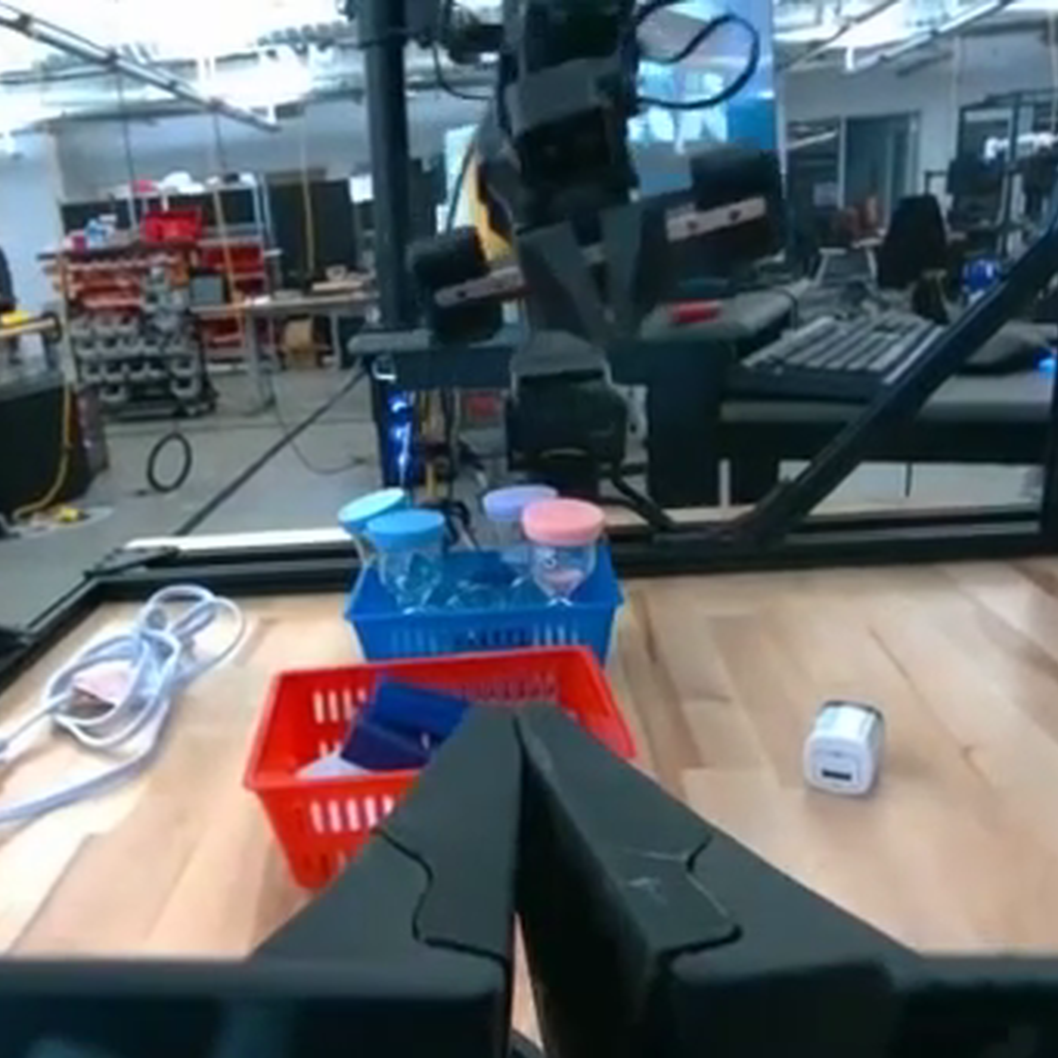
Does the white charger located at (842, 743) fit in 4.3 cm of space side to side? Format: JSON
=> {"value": true}
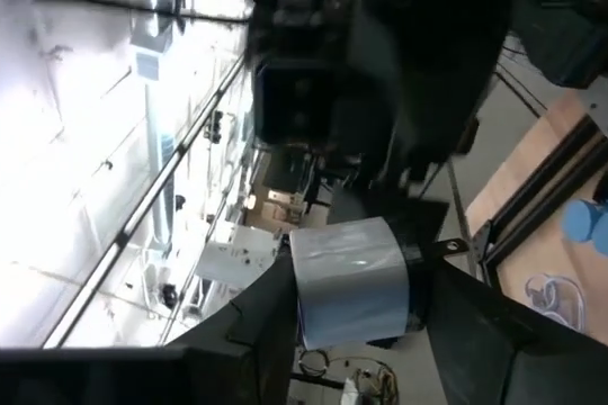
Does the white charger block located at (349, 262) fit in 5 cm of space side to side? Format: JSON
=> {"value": true}
